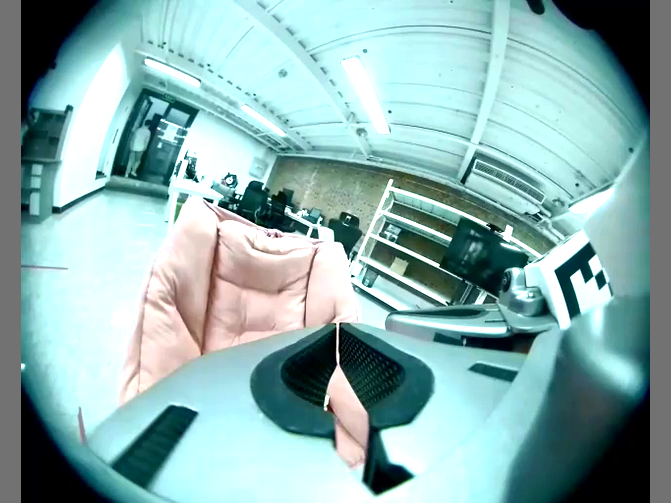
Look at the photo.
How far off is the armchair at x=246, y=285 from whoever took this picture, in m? 0.44
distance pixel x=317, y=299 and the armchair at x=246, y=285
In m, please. 0.26
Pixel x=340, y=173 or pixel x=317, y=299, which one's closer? pixel x=317, y=299
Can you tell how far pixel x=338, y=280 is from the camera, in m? 0.57
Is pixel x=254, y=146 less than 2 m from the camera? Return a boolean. false
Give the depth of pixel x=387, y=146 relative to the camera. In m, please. 2.67
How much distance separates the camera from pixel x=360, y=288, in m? 2.69
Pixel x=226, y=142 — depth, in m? 3.14
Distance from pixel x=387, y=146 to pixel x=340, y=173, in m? 1.30
